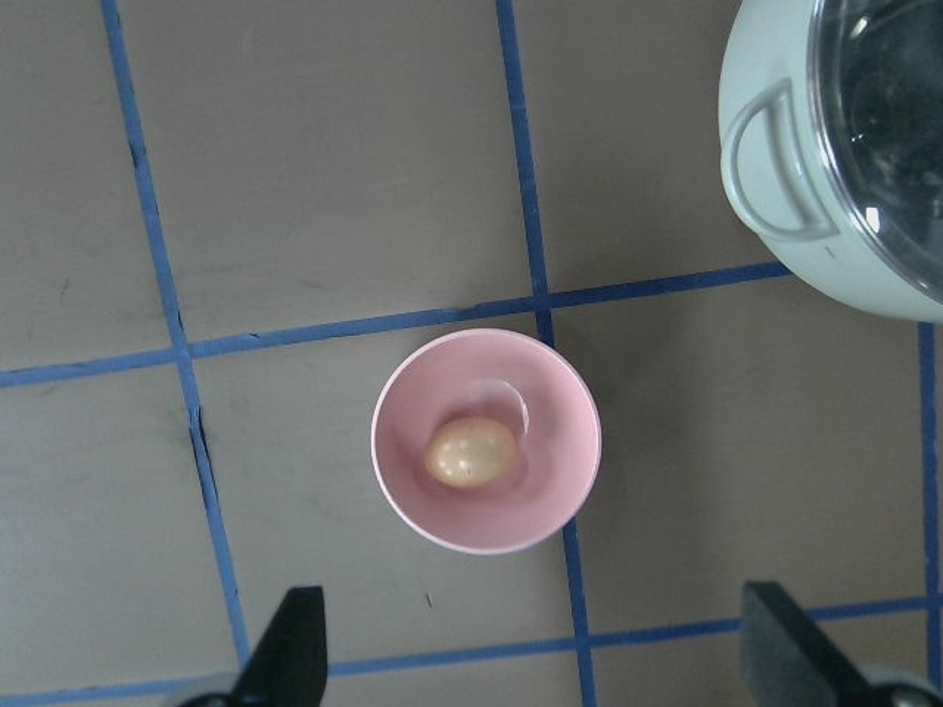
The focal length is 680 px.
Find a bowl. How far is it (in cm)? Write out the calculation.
Position in the image: (495, 374)
Endpoints: (372, 441), (600, 441)
Size in the image = 600 - 372 = 228 px
Actual size ≈ 13.4 cm
Depth = focal length * actual size / size in the image = 680 * 13.4 / 228 = 40.0 cm
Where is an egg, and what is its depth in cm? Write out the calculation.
Position in the image: (473, 449)
Endpoints: (426, 452), (517, 452)
Size in the image = 517 - 426 = 91 px
Actual size ≈ 5.7 cm
Depth = focal length * actual size / size in the image = 680 * 5.7 / 91 = 42.6 cm
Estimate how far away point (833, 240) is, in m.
0.32
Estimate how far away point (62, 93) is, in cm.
42.6
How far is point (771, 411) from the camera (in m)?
0.45
